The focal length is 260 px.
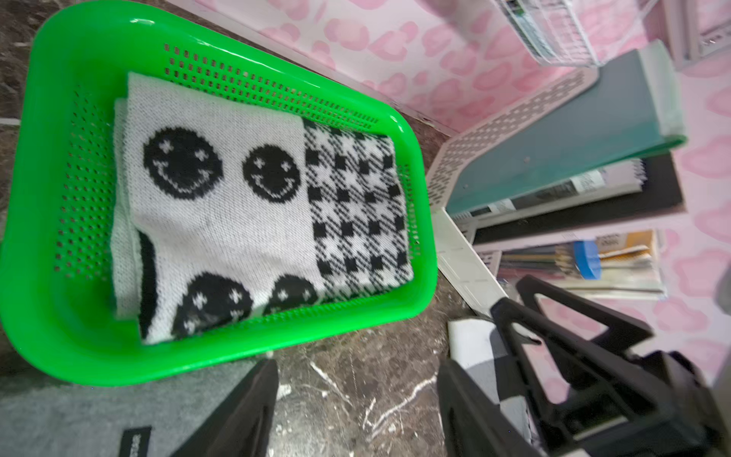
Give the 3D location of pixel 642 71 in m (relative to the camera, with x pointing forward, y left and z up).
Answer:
(0.294, -0.327, 0.168)

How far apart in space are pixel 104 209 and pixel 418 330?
42.1 cm

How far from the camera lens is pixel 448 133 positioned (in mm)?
637

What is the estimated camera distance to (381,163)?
354 mm

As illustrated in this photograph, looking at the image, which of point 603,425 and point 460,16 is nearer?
point 603,425

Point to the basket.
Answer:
(39, 197)

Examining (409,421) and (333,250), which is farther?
(409,421)

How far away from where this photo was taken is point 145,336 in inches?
7.03

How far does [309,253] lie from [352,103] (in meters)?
0.179

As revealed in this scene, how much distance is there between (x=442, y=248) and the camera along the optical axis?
44.0 centimetres

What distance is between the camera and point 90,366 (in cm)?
15.1

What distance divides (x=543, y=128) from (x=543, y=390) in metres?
0.330

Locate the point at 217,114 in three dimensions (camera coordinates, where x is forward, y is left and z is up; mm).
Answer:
(258, 143, 107)

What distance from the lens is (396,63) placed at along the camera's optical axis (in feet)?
1.485

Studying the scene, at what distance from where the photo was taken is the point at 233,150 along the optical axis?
0.862 ft

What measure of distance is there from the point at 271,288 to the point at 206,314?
0.186ft

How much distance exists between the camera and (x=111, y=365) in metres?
0.157

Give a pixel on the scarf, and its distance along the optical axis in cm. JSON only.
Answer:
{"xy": [237, 213], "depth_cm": 25.7}

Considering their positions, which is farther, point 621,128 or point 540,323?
point 621,128
